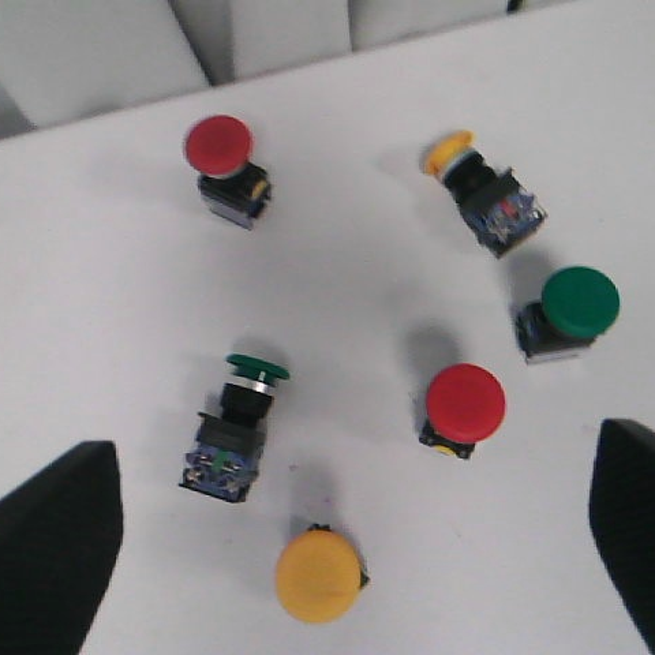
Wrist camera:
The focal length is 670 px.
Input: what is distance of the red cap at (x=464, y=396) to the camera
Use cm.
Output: 32.7
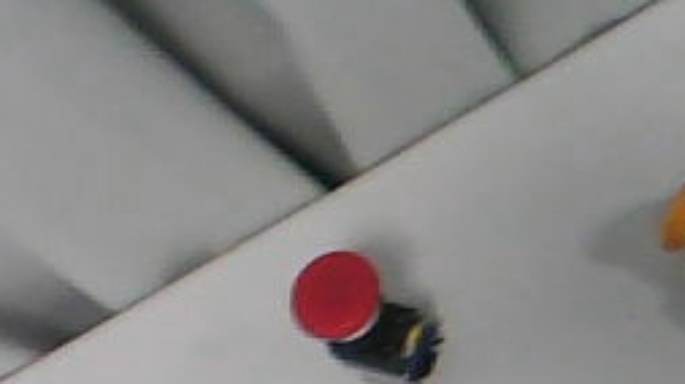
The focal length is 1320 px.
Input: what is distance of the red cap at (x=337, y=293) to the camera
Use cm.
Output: 51.8
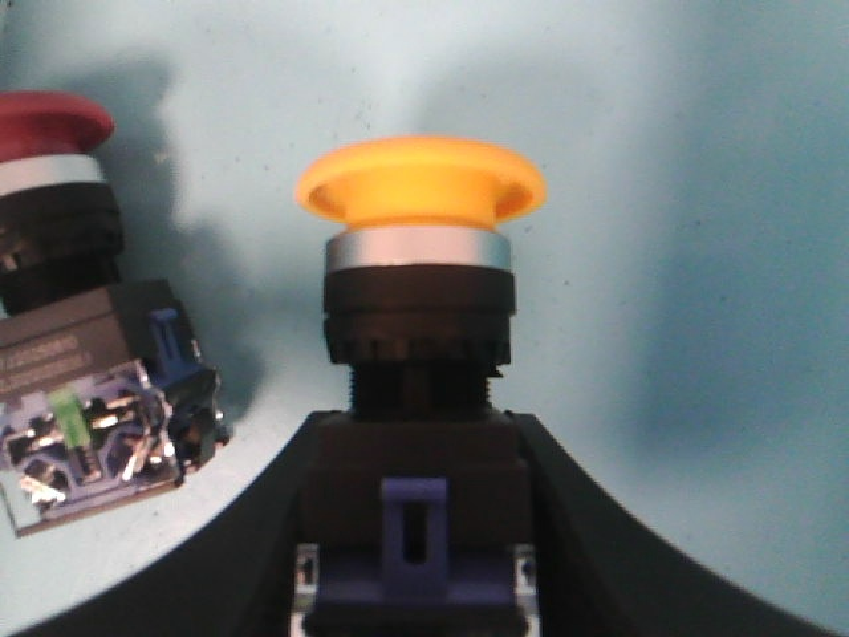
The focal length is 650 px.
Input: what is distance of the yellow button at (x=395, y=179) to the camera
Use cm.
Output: 10.1
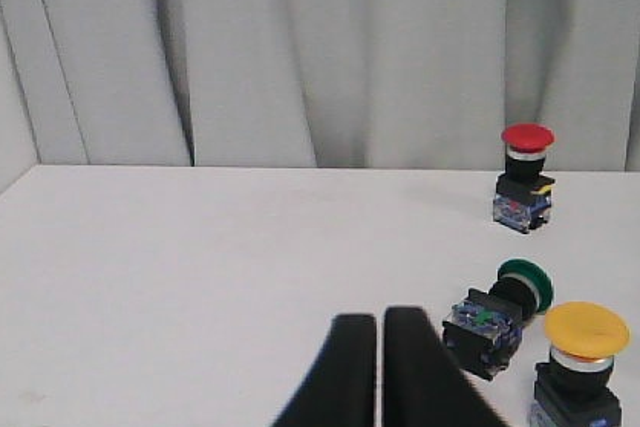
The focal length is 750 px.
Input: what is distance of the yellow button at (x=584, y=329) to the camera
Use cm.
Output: 33.9
